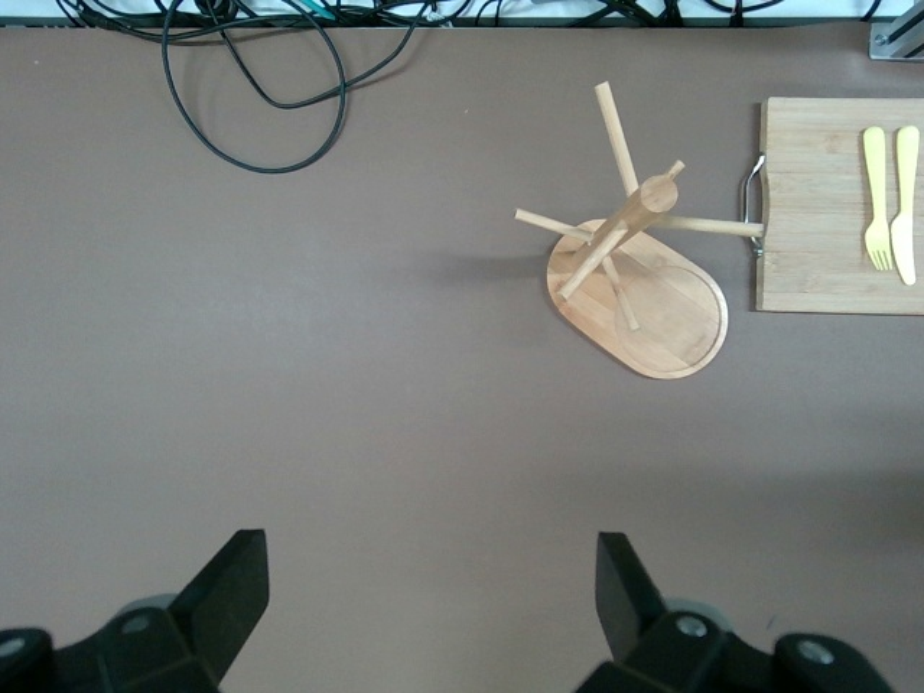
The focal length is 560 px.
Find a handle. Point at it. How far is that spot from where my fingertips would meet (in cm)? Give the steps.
Where the fingertips would meet: at (431, 564), depth: about 16.4 cm
Handle: at (874, 137), depth: about 61.3 cm
Ahead = object depth - fingertip depth = 61.3 - 16.4 = 44.9 cm
Right of the fingertips: about 46.1 cm
Down from the fingertips: about -30.0 cm
Total distance = sqrt(ahead^2 + right^2 + down^2) = sqrt(44.9^2 + 46.1^2 + (-30.0)^2) = 71.0 cm
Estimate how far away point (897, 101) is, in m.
0.619
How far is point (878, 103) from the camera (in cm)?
62.0
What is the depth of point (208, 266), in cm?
65.9
